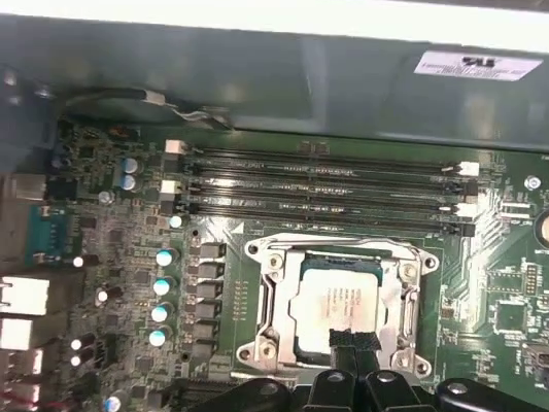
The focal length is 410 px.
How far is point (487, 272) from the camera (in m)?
0.22
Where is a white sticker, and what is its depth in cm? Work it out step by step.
Location: (486, 67)
Edge pixels: (419, 61), (530, 71)
Span in the image = sqrt((530 - 419)^2 + (71 - 61)^2) = 111 px
Physical span: about 3.0 cm
Depth = focal length * physical span / span in the image = 410 * 3.0 / 111 = 11.1 cm
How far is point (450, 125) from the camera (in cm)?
18.1
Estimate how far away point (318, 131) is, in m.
0.21
